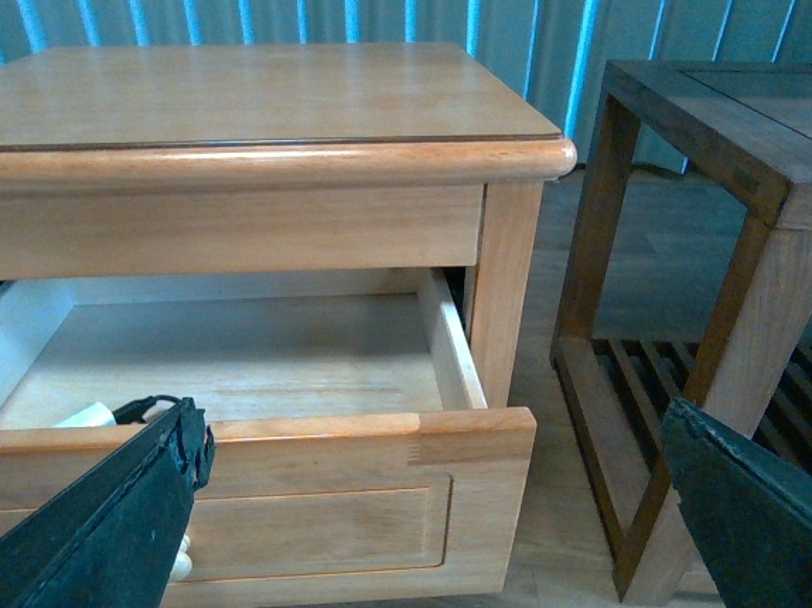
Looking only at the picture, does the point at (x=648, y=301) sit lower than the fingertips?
No.
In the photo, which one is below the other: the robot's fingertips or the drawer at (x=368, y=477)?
The drawer at (x=368, y=477).
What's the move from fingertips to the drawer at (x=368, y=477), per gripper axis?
1.1 cm to the left / 15.6 cm down / 12.1 cm forward.
